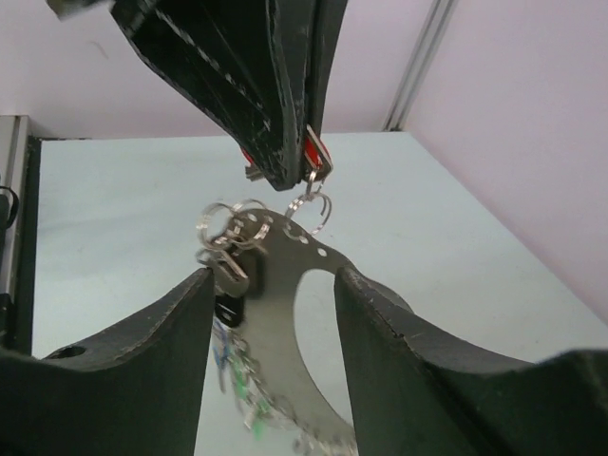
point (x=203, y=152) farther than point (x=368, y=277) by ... 12.1 cm.
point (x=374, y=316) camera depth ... 9.7 cm.
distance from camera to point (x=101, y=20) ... 58.8 cm.
